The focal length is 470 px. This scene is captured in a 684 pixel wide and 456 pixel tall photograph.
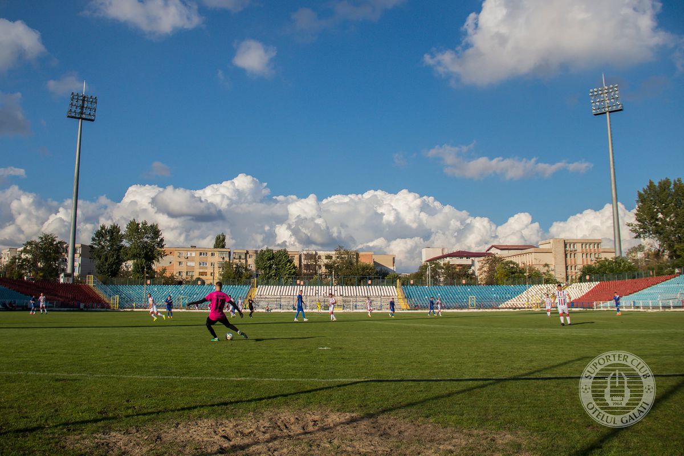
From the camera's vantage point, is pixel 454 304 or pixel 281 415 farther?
pixel 454 304

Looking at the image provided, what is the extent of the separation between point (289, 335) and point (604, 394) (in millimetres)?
14095

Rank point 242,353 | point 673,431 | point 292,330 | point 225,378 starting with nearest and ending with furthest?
point 673,431, point 225,378, point 242,353, point 292,330

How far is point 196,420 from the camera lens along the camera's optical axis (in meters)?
6.66

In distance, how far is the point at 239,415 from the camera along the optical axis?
6.93 meters

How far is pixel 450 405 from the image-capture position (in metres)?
7.45

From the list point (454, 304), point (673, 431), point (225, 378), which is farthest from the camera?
point (454, 304)

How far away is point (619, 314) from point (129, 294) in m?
63.0

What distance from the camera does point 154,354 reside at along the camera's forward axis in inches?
522

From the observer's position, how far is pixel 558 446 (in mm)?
5672

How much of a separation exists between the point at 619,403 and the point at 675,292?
189 feet

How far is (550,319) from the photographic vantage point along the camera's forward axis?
33.5 meters

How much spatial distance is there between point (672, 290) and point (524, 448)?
202 ft

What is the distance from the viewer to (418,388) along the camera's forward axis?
867 cm

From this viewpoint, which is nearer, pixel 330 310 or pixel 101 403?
pixel 101 403

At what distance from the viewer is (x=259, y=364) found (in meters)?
11.4

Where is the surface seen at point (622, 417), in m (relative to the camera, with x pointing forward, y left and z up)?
(6.93, -4.12, -2.79)

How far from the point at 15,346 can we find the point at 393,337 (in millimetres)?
13342

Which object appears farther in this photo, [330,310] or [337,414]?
[330,310]

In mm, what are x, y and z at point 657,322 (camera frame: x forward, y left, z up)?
(28656, -19181, -5735)

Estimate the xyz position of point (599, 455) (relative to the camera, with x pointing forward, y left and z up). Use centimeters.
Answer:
(540, -295, -261)

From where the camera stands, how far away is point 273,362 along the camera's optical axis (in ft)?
38.8

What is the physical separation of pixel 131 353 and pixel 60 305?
56869 mm
